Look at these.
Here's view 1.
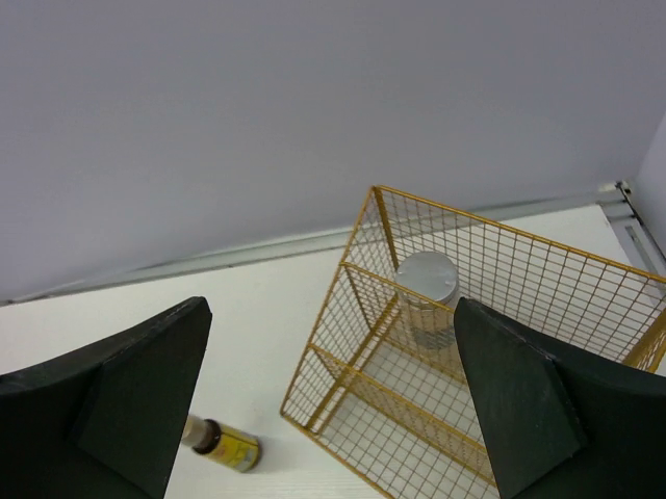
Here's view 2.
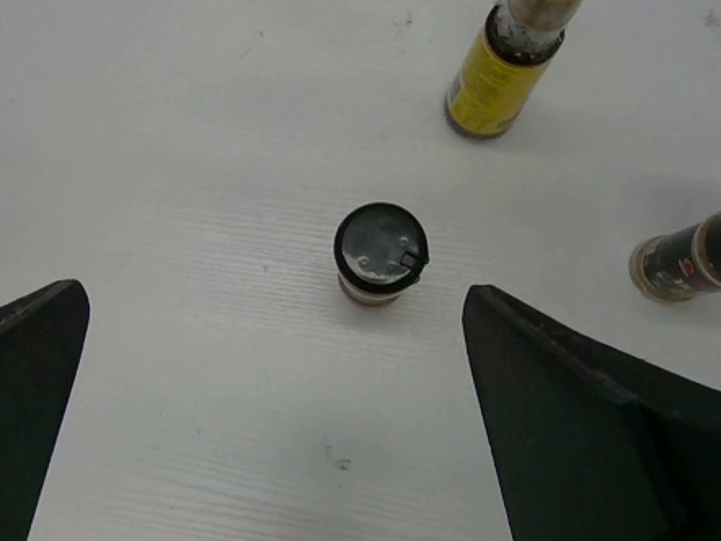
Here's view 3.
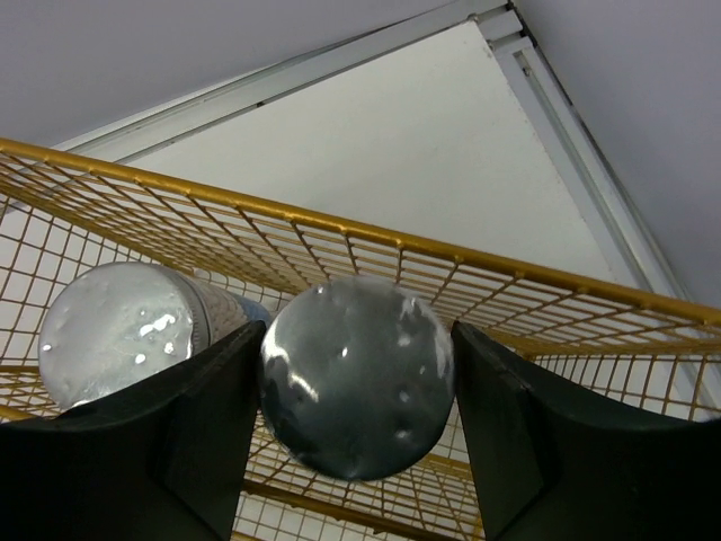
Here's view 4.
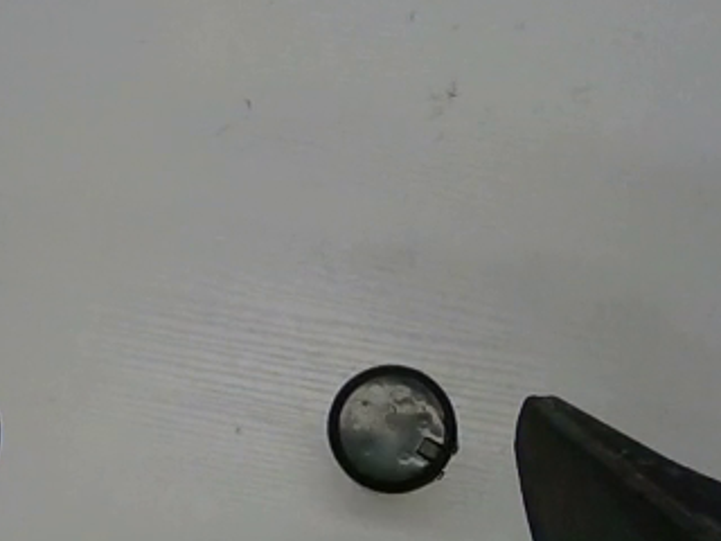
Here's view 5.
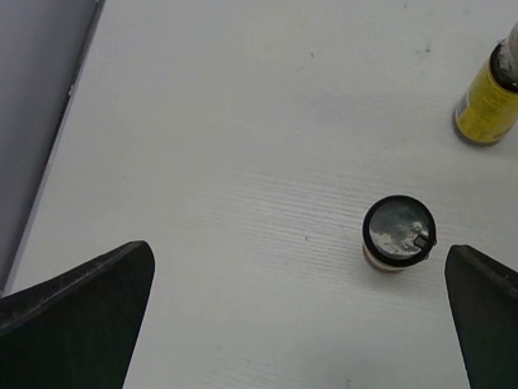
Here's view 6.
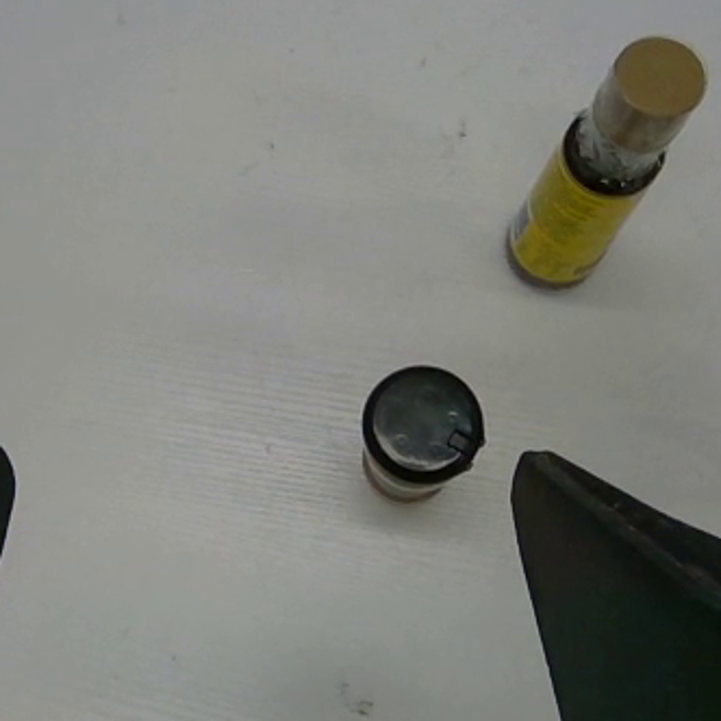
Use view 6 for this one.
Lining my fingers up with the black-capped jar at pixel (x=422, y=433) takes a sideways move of 4.8 centimeters to the right.
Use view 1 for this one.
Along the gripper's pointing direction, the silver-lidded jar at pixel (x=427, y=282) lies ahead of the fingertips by 14.1 centimeters.
